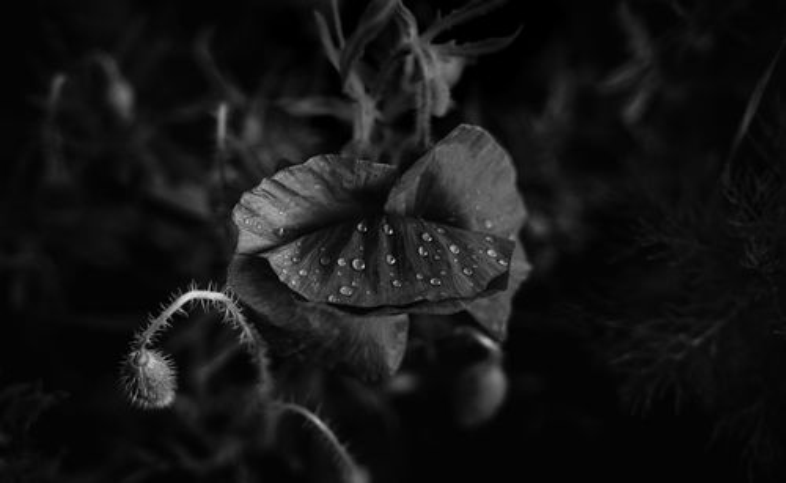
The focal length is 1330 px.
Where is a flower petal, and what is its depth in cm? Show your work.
Pixel: (392, 263)
Opposite edges: (272, 266), (508, 260)
Size in the image = sqrt((508 - 272)**2 + (266 - 260)**2) = 236 px
True size ~ 5.5 cm
Depth = focal length * true size / size in the image = 1330 * 5.5 / 236 = 31.0 cm
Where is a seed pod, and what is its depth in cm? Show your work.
Pixel: (148, 379)
Opposite edges: (132, 351), (165, 406)
Size in the image = sqrt((165 - 132)**2 + (406 - 351)**2) = 64 px
True size ~ 1.5 cm
Depth = focal length * true size / size in the image = 1330 * 1.5 / 64 = 31.2 cm
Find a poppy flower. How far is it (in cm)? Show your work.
Pixel: (379, 250)
Opposite edges: (231, 288), (524, 210)
Size in the image = sqrt((524 - 231)**2 + (288 - 210)**2) = 303 px
True size ~ 7.2 cm
Depth = focal length * true size / size in the image = 1330 * 7.2 / 303 = 31.6 cm
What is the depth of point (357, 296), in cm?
29.8
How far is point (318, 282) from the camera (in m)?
0.303
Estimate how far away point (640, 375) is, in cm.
38.0
